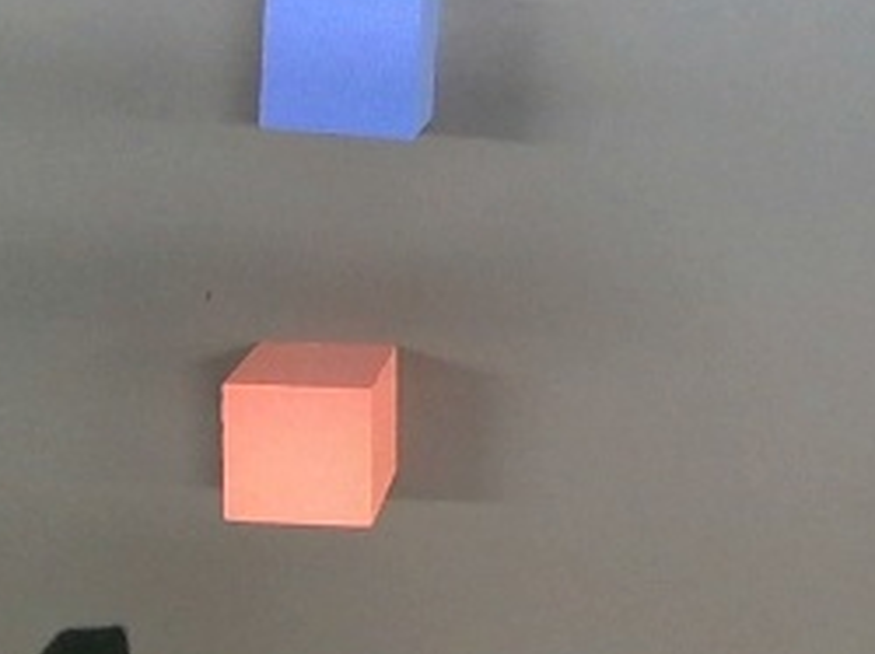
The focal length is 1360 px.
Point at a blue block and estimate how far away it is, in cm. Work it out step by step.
Pixel: (348, 68)
Edge pixels: (263, 51), (434, 62)
Apparent size = √((434 − 263)² + (62 − 51)²) = 171 px
Real size ≈ 6.6 cm
Depth = focal length × real size ÷ apparent size = 1360 × 6.6 ÷ 171 = 52.5 cm
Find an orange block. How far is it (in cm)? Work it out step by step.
Pixel: (309, 410)
Edge pixels: (305, 521), (311, 343)
Apparent size = √((311 − 305)² + (521 − 343)²) = 178 px
Real size ≈ 7.6 cm
Depth = focal length × real size ÷ apparent size = 1360 × 7.6 ÷ 178 = 58.1 cm
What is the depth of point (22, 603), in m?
0.634
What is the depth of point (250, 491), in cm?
56.1
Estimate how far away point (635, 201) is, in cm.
59.5
